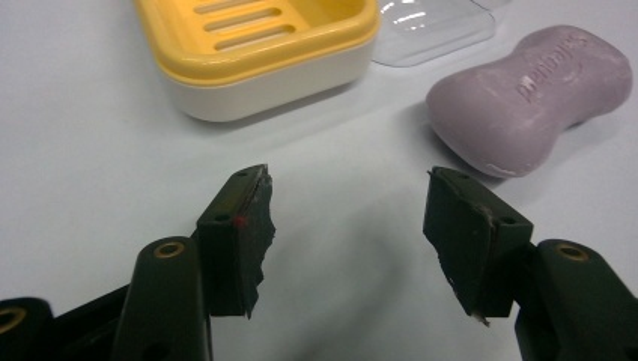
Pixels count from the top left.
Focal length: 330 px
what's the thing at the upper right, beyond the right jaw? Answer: It's a purple bar of soap with a narrowed middle and lettering pressed into it.
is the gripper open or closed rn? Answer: Open, with nothing between the jaws.
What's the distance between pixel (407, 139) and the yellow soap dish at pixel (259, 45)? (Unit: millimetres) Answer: 73
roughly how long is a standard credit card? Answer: A standard credit card is about 8.6 cm long.
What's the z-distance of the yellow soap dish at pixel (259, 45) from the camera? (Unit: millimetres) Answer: 119
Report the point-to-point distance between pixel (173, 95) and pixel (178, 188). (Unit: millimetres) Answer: 37
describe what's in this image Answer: A black two-jaw gripper over a white surface, with a yellow and white slotted soap dish, a clear plastic piece and a purple bar of soap beyond it.
